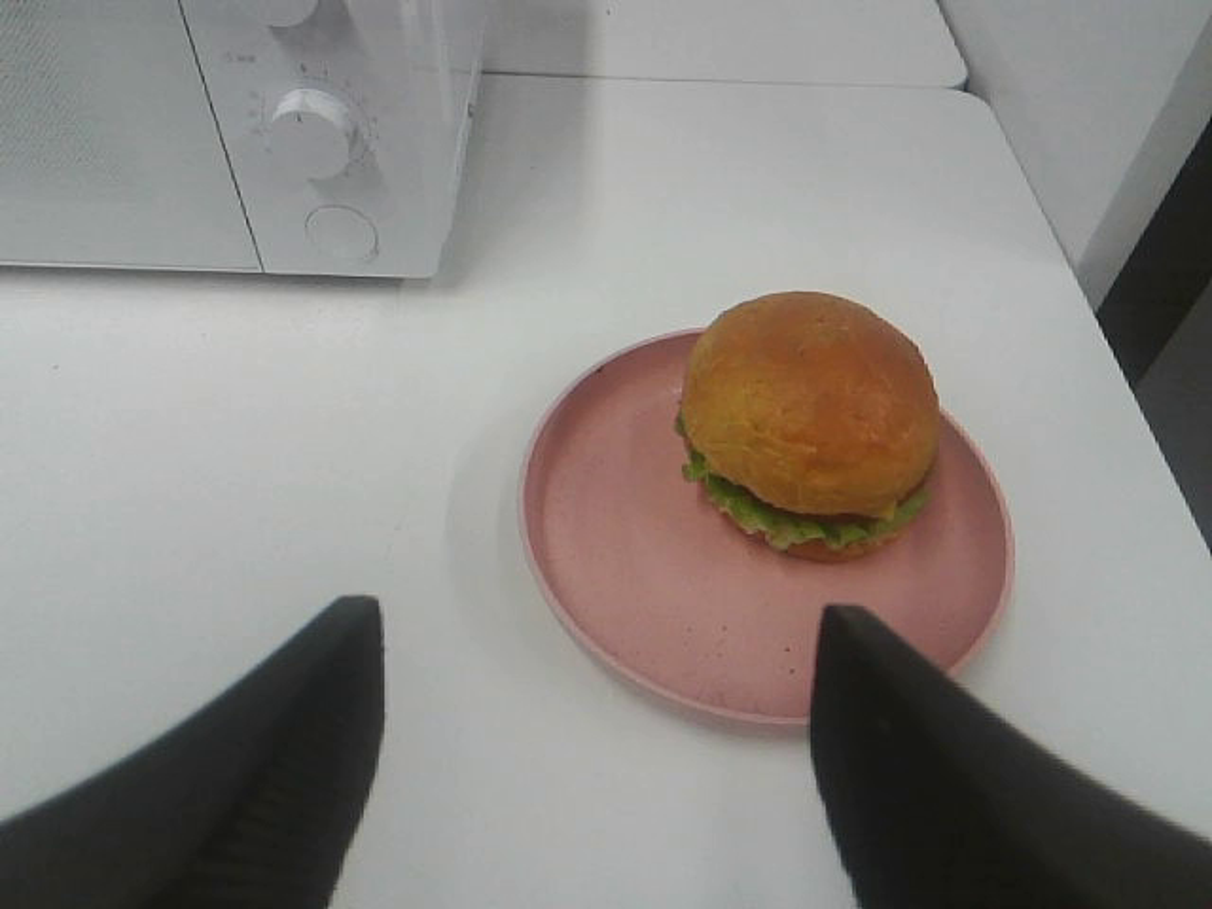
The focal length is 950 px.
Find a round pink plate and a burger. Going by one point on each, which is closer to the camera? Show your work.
Round pink plate: pixel (625, 540), depth ~ 40.5 cm
Burger: pixel (813, 423), depth ~ 35.3 cm
Compare the depths: 35.3 < 40.5
Closer to the camera: burger
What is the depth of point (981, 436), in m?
0.455
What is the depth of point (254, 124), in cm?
43.3
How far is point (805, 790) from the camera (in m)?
0.350
